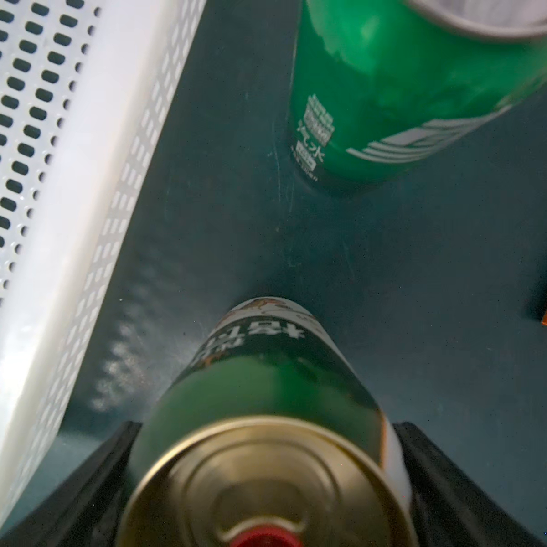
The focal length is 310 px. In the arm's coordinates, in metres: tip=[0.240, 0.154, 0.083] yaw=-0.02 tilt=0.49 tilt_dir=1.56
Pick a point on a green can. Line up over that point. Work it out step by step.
Green can: pixel (382, 94)
Where the gripper would land: (261, 368)
Offset right in the picture ≈ 0.028 m
Offset up in the picture ≈ 0.089 m
Picture right, in the arm's axes = (cos(yaw), sin(yaw)) = (cos(-0.02), sin(-0.02)) = (1.000, -0.020)
Picture up, in the arm's axes = (-sin(yaw), cos(yaw)) = (0.020, 1.000)
Move = offset right · picture right + offset up · picture up = 0.028 · (1.000, -0.020) + 0.089 · (0.020, 1.000) = (0.030, 0.088) m
New position = tip + move = (0.240, 0.154) + (0.030, 0.088) = (0.270, 0.242) m
Distance to move = √(0.030² + 0.088²) = 0.093 m
Lined up before moving (within 0.02 m)? 0.093 ≥ 0.02, so no
